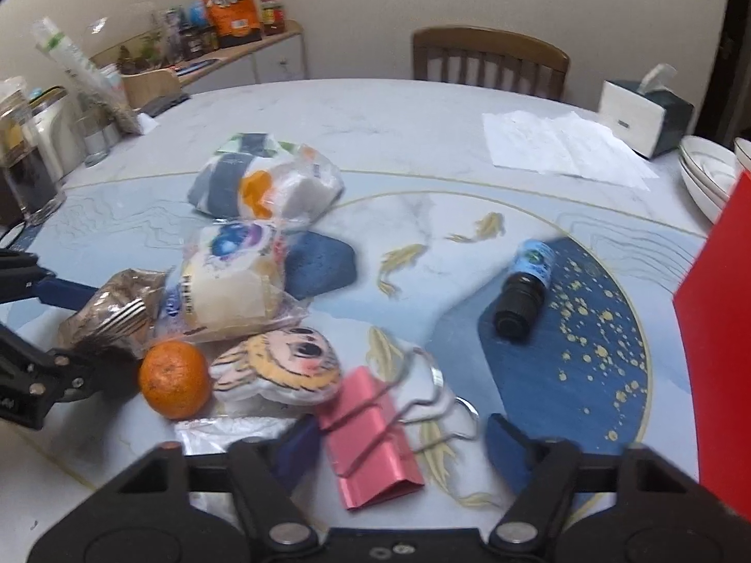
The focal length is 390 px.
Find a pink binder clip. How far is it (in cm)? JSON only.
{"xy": [371, 456], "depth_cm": 13.8}
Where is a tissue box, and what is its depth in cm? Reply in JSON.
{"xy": [652, 121], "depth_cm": 32.1}
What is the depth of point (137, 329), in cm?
15.4
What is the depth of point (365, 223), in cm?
25.8
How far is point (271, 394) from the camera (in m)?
0.145
